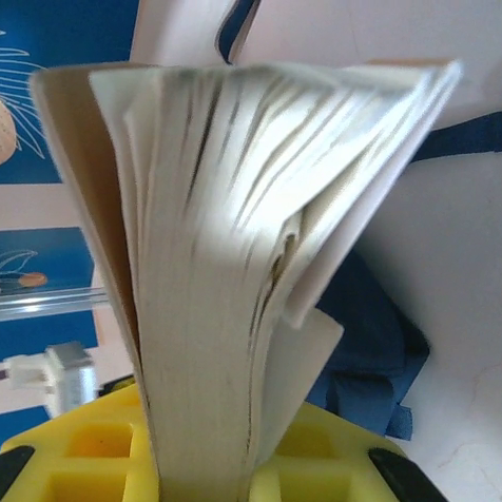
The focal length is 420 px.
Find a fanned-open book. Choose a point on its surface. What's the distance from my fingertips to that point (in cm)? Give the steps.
Where the fingertips would meet: pixel (201, 401), depth ≈ 9.4 cm
Fanned-open book: pixel (229, 184), depth ≈ 5.2 cm
Forward = object depth - fingertip depth = 5.2 - 9.4 = -4.2 cm
Right of the fingertips ≈ 0.3 cm
Down from the fingertips ≈ -4.2 cm
Total distance = √(forward² + right² + down²) = √((-4.2)² + 0.3² + (-4.2)²) = 5.9 cm
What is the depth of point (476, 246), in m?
0.268
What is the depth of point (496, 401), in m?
0.263
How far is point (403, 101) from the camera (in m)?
0.049
